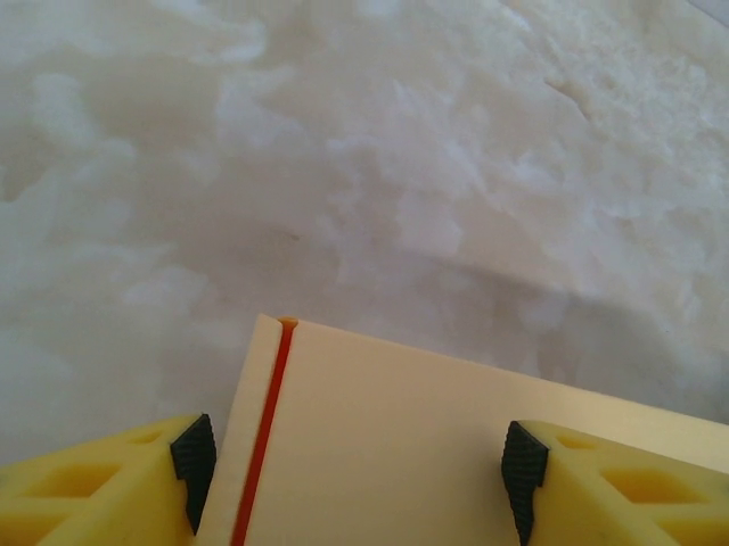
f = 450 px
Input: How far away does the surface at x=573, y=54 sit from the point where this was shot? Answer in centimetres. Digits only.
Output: 21.3
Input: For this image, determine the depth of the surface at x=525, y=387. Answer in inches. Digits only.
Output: 4.2
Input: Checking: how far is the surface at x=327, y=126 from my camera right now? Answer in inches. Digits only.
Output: 6.2
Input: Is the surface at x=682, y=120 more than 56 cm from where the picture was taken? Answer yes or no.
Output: No.
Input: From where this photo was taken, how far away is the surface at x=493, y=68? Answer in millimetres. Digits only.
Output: 192
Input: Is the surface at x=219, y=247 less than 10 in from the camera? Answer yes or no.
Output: Yes.
